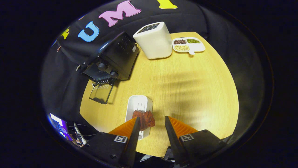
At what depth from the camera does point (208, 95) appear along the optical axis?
7.36 inches

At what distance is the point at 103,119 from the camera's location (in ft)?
1.070

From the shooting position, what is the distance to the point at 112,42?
23.5 centimetres

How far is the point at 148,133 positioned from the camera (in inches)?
7.98

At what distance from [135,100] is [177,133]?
0.198 meters

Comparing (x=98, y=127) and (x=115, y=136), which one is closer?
(x=115, y=136)

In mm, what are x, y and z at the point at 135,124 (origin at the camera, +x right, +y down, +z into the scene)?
(-27, 71, 111)

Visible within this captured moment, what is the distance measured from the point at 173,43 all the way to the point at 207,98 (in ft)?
1.054

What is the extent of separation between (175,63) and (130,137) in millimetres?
307

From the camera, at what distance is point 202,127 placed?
155mm

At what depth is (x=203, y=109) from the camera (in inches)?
7.06

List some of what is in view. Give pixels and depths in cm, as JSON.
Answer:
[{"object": "tabletop", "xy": [186, 93], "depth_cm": 22.4}]

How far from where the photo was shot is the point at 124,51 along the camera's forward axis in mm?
299

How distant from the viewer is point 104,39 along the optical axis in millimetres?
541

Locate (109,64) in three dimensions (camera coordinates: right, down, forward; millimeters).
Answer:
(-155, -96, 244)

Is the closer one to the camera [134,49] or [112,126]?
[112,126]

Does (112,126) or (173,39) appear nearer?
(112,126)

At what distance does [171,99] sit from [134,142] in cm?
19.2
